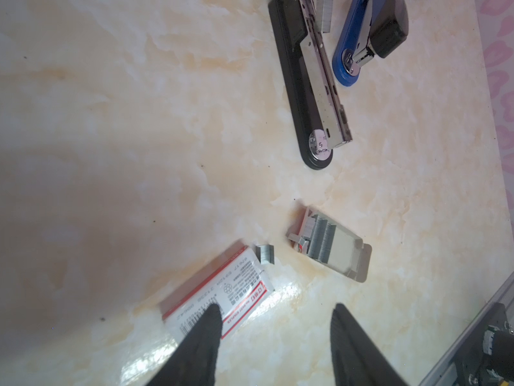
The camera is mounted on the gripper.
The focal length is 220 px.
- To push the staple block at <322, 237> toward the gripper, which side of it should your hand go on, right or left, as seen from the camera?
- right
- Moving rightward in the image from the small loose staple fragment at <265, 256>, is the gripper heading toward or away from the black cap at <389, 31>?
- toward
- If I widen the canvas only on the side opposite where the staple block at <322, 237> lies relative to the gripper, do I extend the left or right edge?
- left
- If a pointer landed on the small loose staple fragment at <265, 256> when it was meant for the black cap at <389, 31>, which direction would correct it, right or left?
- right
